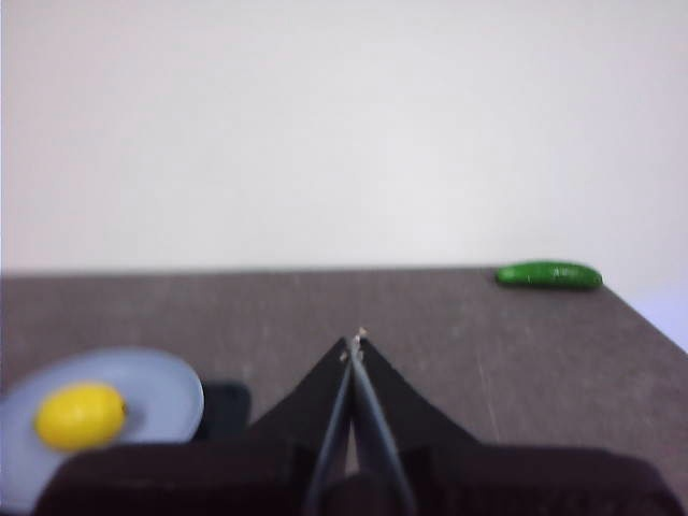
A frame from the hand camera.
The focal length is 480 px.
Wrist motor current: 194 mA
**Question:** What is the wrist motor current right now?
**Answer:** The wrist motor current is 194 mA.

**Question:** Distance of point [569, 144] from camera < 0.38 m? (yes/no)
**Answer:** no

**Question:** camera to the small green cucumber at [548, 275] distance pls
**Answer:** Around 0.784 m.

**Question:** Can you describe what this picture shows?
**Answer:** A gripper reaches over a dark table that has a yellow object on a pale plate at the left and a green cucumber-like object at the back right, with a plain white wall behind.

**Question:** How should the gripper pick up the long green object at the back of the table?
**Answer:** Close the jaws gently across its narrow middle and lift it straight up.

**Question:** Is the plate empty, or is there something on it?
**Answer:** Something is on it

